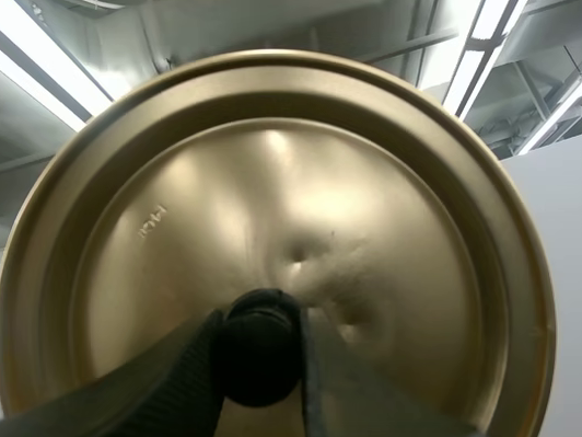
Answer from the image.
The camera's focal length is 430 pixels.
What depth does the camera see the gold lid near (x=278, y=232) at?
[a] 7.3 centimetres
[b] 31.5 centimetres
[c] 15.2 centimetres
c
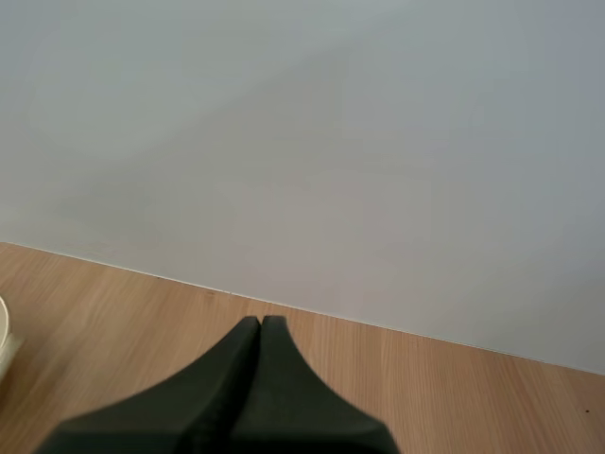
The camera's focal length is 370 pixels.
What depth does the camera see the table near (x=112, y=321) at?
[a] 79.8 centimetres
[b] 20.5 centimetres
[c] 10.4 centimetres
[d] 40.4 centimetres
d
